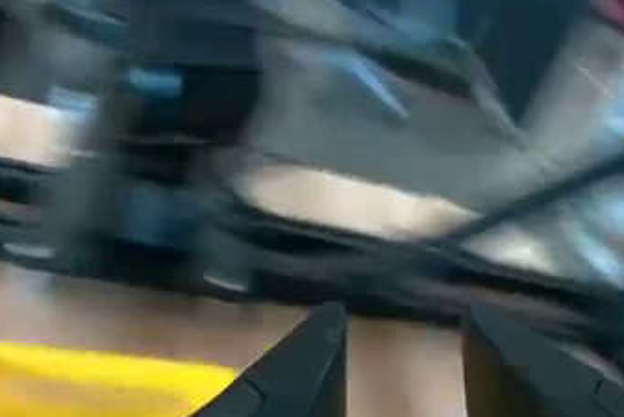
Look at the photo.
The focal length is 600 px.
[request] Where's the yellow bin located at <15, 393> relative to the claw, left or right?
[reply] left
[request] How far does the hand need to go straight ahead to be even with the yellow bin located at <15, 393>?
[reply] 10.7 centimeters
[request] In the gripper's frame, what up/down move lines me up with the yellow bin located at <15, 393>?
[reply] down 9.0 centimeters
